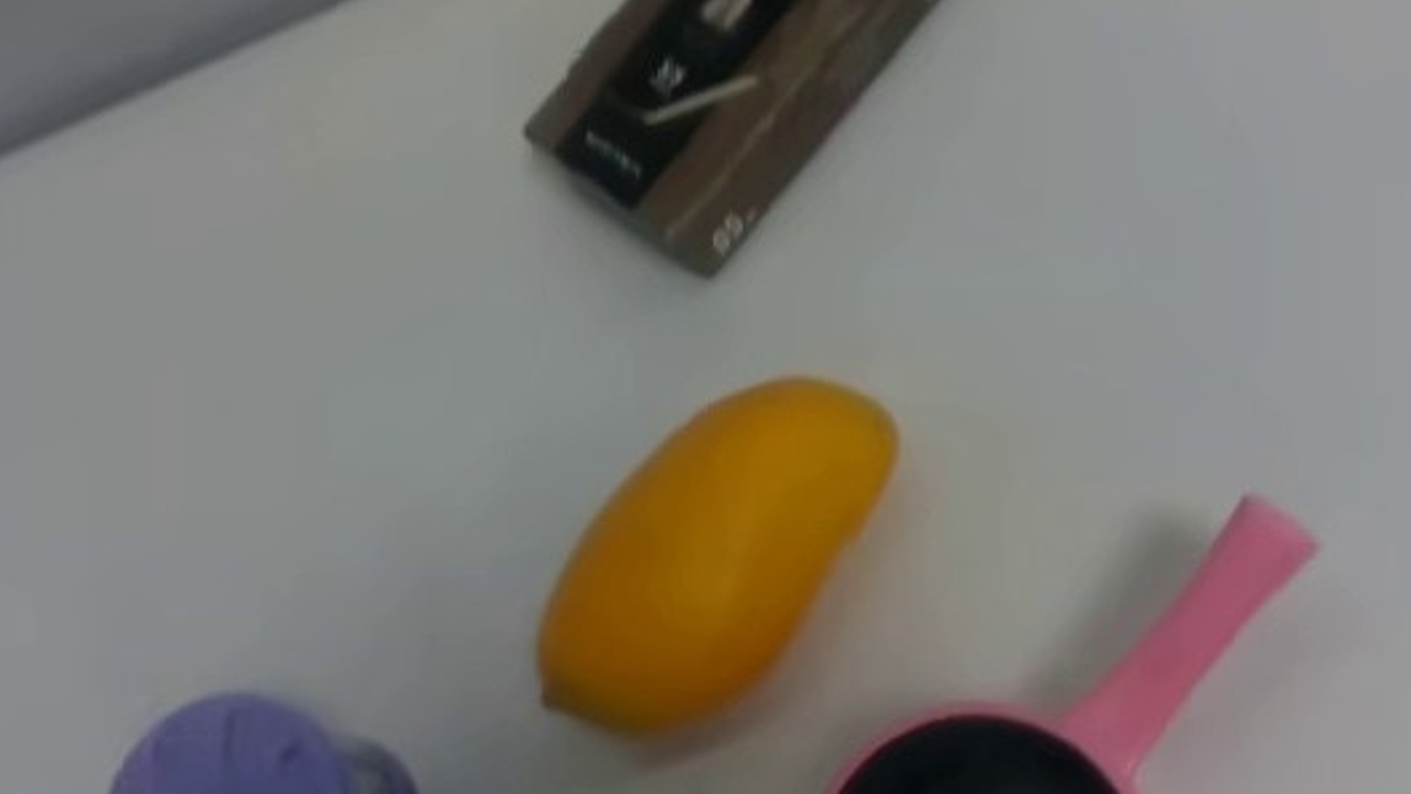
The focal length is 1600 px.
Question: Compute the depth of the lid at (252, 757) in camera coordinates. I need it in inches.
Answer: 17.3 inches

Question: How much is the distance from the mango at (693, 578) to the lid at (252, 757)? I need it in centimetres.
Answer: 13.3 centimetres

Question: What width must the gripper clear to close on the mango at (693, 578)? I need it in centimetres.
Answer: 6.1 centimetres

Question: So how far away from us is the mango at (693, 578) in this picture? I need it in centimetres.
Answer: 41.7 centimetres

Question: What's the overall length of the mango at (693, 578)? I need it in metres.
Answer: 0.109 metres

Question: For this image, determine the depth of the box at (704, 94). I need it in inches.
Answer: 18.7 inches

